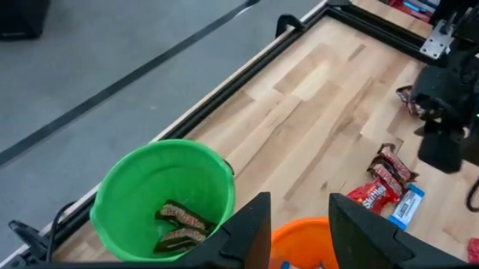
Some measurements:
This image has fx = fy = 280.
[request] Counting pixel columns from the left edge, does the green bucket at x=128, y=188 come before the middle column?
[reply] yes
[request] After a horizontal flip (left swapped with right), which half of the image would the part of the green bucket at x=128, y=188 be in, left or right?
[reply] right
